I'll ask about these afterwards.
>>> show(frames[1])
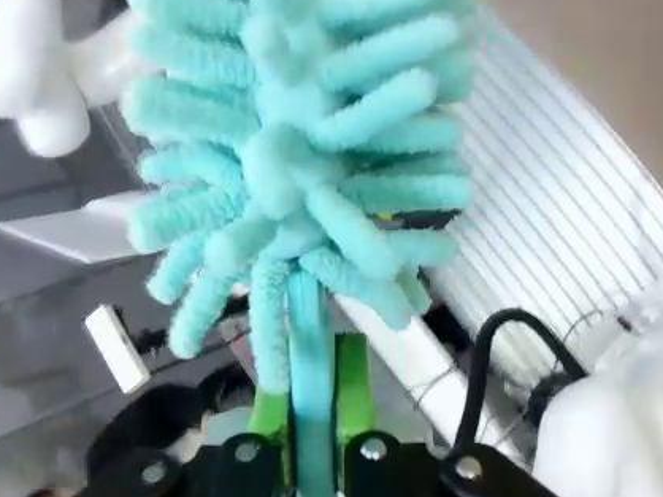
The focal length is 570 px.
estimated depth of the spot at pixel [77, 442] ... 2.7 m
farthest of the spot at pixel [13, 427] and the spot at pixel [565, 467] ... The spot at pixel [13, 427]
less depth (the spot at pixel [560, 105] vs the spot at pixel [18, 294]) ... The spot at pixel [560, 105]
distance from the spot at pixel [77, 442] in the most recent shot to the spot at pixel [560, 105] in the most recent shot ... 2.8 m
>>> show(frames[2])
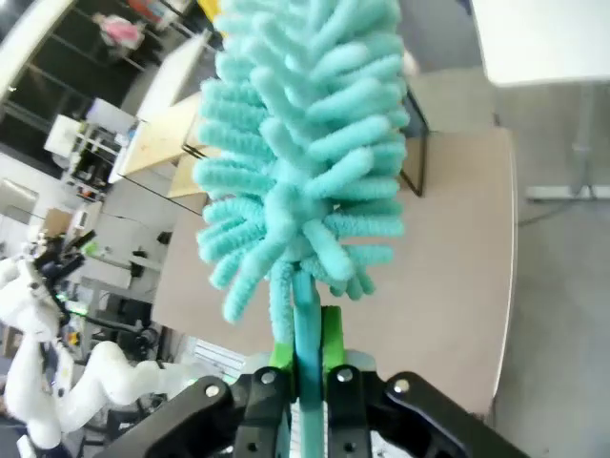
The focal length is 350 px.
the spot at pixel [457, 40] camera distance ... 1.8 m
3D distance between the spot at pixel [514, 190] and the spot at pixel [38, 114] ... 6.9 m
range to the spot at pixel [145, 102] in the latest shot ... 2.3 m
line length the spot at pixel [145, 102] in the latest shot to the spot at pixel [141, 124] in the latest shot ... 1.6 m
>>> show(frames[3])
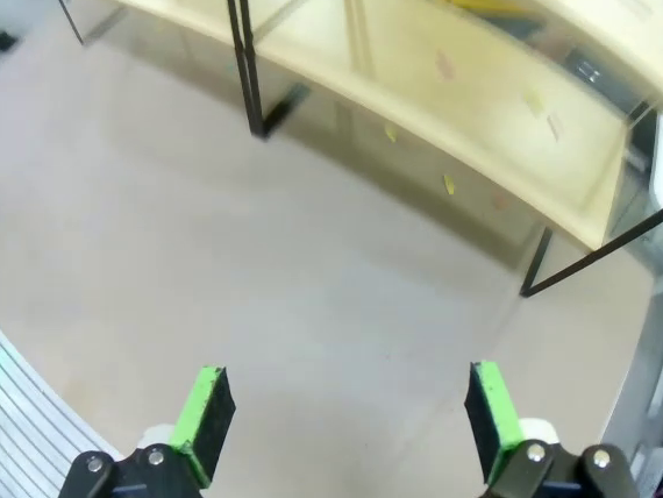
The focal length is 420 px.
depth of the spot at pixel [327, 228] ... 0.5 m
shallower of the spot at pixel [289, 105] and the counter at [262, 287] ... The counter at [262, 287]
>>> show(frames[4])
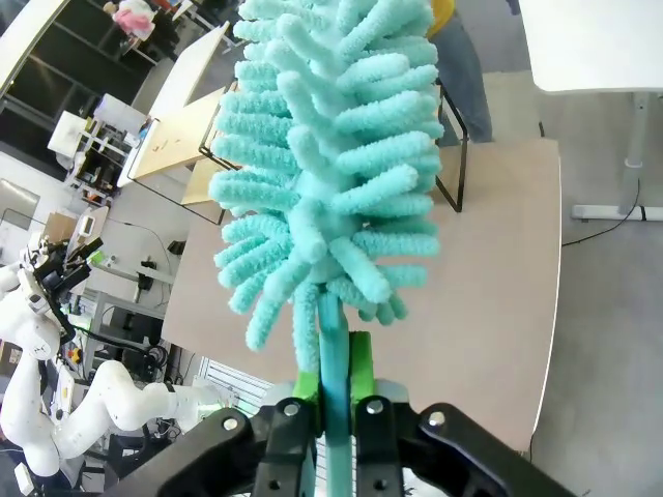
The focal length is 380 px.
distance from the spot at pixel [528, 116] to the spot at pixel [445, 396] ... 1.5 m
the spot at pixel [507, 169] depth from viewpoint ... 0.7 m
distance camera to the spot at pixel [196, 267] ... 1.2 m
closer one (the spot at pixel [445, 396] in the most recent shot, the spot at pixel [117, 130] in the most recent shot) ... The spot at pixel [445, 396] in the most recent shot
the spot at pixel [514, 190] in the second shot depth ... 0.6 m
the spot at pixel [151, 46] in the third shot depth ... 0.6 m
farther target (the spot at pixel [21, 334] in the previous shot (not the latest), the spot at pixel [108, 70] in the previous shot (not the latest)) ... The spot at pixel [108, 70] in the previous shot (not the latest)
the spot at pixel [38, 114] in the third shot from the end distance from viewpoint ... 4.6 m
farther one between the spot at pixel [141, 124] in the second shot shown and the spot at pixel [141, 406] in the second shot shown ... The spot at pixel [141, 406] in the second shot shown
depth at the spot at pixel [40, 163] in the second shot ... 4.9 m
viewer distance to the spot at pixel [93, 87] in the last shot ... 4.9 m
